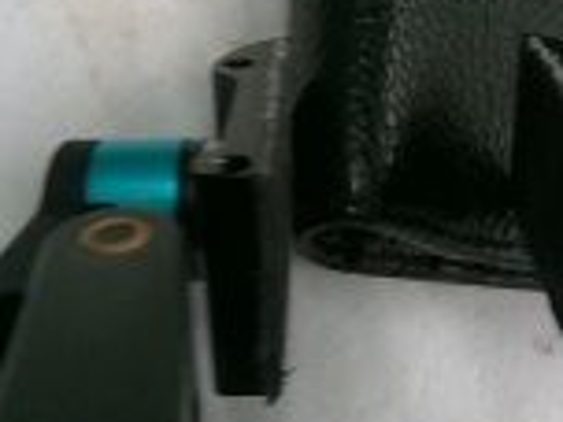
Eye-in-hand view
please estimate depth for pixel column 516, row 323 It's 11 cm away.
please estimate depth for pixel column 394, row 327 It's 11 cm away.
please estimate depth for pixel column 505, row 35 It's 10 cm away.
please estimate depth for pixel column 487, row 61 It's 10 cm away.
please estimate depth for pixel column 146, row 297 It's 6 cm away.
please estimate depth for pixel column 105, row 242 It's 7 cm away.
